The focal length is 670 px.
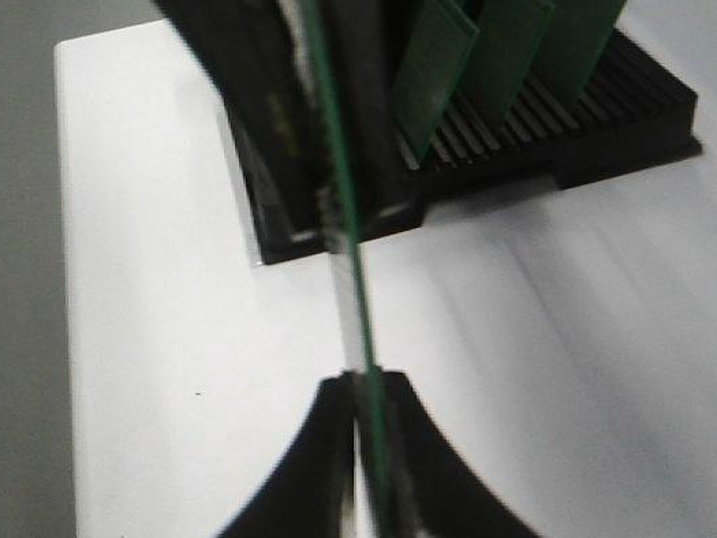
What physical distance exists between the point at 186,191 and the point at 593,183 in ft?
0.799

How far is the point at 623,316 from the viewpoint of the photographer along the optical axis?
343 millimetres

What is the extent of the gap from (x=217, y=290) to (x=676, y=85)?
288mm

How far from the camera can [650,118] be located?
0.381 metres

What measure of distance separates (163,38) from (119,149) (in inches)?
4.70

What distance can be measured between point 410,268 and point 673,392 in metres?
0.140

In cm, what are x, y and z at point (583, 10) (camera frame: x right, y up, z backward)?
(12.4, 14.3, -36.9)

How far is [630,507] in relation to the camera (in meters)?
0.288

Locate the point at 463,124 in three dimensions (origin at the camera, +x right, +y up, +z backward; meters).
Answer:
(0.060, 0.083, -0.383)

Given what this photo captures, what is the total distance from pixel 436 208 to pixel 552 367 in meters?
0.115

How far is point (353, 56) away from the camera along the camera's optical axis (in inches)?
3.58

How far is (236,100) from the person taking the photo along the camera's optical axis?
93 mm

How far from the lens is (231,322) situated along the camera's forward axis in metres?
0.351

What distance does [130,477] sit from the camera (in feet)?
0.997

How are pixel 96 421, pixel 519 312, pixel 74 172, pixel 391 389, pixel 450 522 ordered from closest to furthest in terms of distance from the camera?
pixel 450 522
pixel 391 389
pixel 96 421
pixel 519 312
pixel 74 172

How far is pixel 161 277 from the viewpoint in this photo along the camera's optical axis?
1.212 ft

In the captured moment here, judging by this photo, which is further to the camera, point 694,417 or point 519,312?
point 519,312

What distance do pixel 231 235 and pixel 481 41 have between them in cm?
18.3

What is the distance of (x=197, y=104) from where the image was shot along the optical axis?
0.457 metres

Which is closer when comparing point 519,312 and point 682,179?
point 519,312

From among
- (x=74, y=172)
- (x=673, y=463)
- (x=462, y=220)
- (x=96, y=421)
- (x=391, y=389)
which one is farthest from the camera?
(x=74, y=172)

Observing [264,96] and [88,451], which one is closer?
[264,96]

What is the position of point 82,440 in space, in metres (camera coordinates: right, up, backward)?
(-0.127, -0.079, -0.315)
